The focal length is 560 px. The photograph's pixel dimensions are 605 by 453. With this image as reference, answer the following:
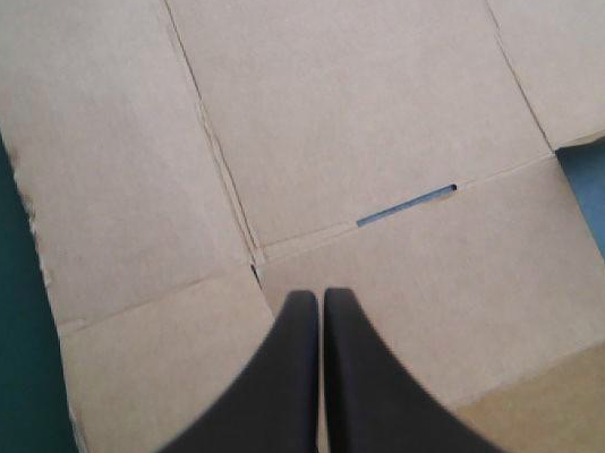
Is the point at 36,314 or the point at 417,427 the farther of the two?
the point at 36,314

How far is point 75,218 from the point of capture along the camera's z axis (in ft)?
0.983

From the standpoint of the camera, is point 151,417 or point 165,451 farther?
point 151,417

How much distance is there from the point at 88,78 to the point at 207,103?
0.066 metres

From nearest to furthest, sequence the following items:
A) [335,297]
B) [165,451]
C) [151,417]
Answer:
1. [165,451]
2. [335,297]
3. [151,417]

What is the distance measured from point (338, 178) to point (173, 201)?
9.0 cm

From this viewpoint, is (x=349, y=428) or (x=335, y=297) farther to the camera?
(x=335, y=297)

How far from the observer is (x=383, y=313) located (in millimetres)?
301

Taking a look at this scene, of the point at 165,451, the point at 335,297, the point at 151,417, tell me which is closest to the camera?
the point at 165,451

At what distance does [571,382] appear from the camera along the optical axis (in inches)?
11.28

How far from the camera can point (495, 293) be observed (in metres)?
0.305

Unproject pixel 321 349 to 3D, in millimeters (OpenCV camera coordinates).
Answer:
(3, 22, 105)

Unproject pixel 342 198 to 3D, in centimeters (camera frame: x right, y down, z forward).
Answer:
(2.2, -1.5, 30.8)

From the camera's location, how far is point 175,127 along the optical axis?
309mm

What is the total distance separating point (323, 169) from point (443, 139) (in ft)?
0.235

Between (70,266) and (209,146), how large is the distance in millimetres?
94

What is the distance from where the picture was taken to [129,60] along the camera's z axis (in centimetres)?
31.3

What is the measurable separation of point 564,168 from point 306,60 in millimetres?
161

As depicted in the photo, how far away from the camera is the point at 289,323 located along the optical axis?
0.101m

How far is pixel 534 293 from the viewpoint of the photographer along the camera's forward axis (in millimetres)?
307

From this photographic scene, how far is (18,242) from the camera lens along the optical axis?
11.69 inches

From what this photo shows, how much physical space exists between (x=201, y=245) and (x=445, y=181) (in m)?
0.140

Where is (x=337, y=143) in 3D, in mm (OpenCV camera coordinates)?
(19, -47, 313)
